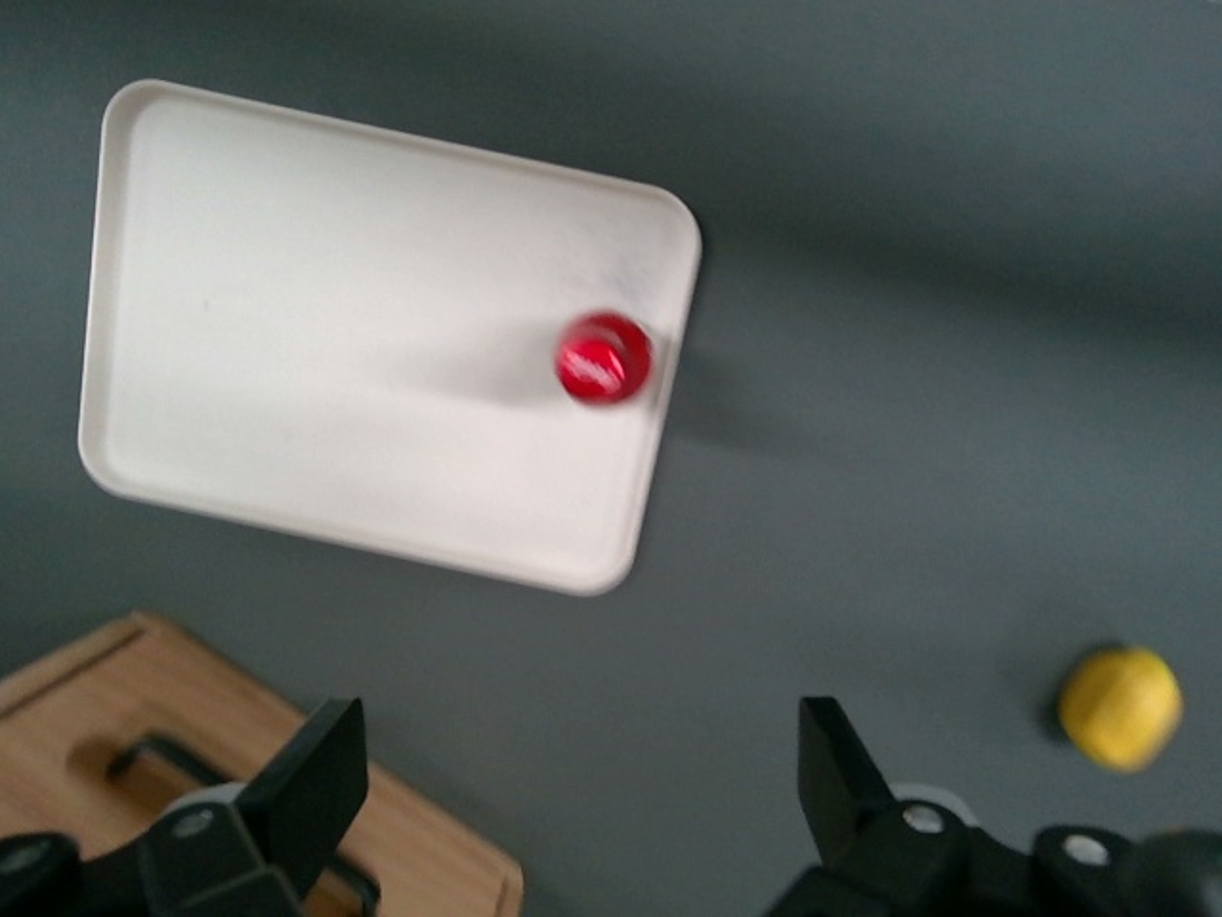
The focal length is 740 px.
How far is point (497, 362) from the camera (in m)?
0.484
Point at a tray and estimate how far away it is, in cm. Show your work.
Pixel: (333, 300)
Endpoints: (91, 278), (666, 401)
Size in the image = sqrt((666 - 91)^2 + (401 - 278)^2) = 588 px
Actual size ≈ 38.5 cm
Distance from the camera = focal length * actual size / size in the image = 740 * 38.5 / 588 = 48.5 cm
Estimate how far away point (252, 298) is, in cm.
47.8
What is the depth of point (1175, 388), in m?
0.484
